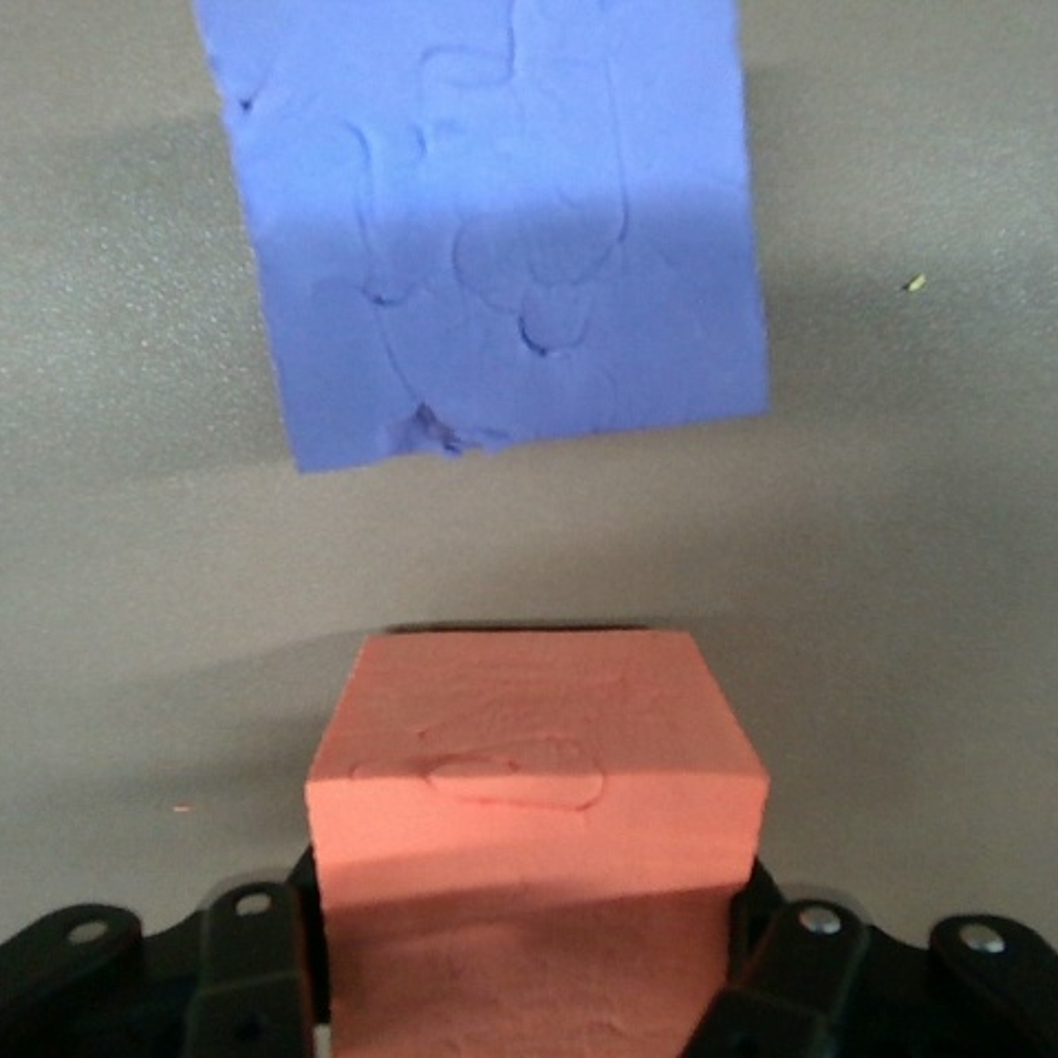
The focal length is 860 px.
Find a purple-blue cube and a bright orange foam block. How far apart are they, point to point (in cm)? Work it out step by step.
Purple-blue cube: pixel (499, 188), depth ≈ 10.1 cm
Bright orange foam block: pixel (536, 803), depth ≈ 11.9 cm
Offset in the image plane ≈ 7.8 cm
Depth offset = 11.9 - 10.1 = 1.8 cm
Straight-line distance = √(offset in the image plane² + depth offset²) = √(7.8² + 1.8²) = 8.0 cm
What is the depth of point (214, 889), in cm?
18.2
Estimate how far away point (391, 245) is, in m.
0.101
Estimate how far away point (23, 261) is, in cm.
15.0
